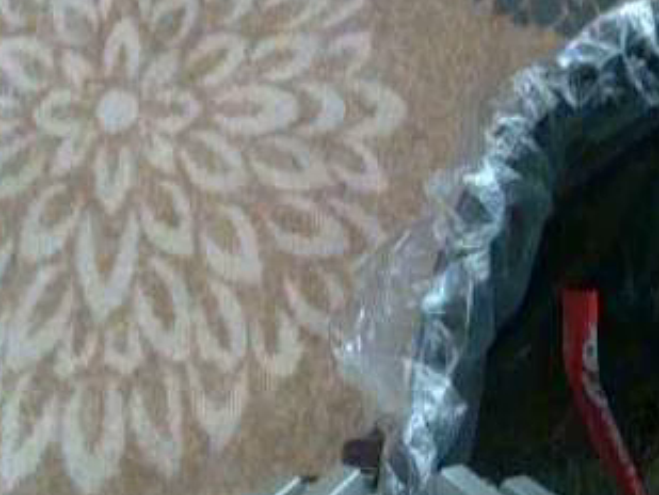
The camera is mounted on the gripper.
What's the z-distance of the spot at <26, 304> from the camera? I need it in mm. Its depth is about 481 millimeters.
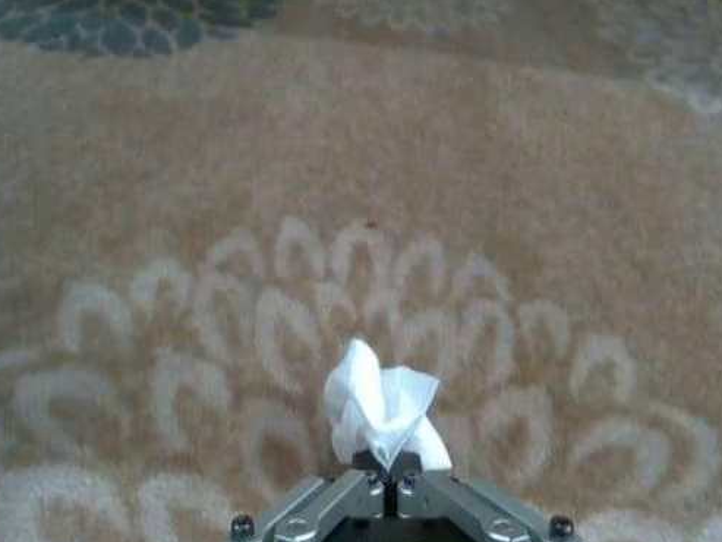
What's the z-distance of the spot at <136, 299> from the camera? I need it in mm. Its depth is about 279 millimeters.
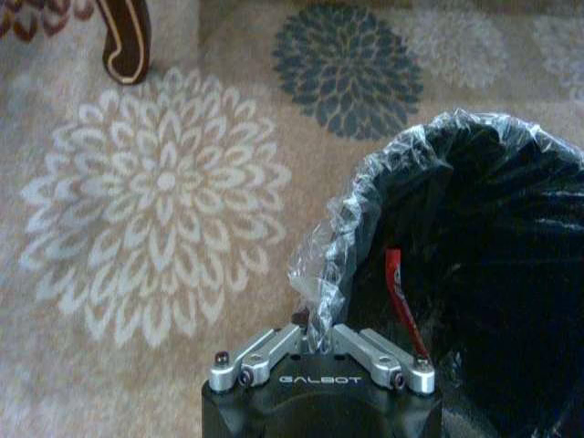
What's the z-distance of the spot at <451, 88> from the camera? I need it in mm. Its depth is about 725 millimeters.
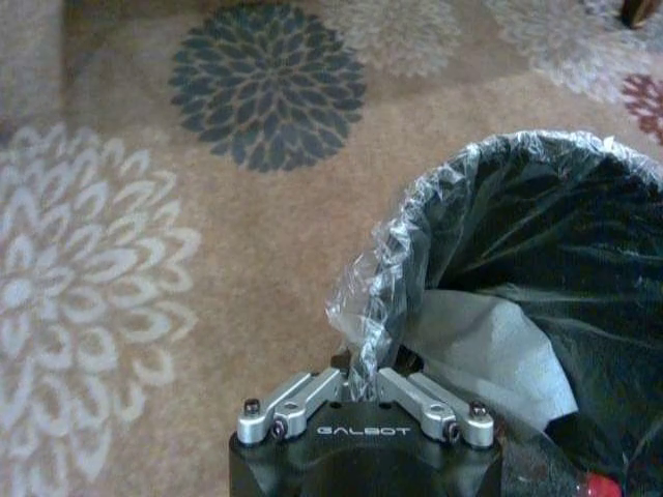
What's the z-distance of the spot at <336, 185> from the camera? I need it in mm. Its depth is about 569 millimeters.
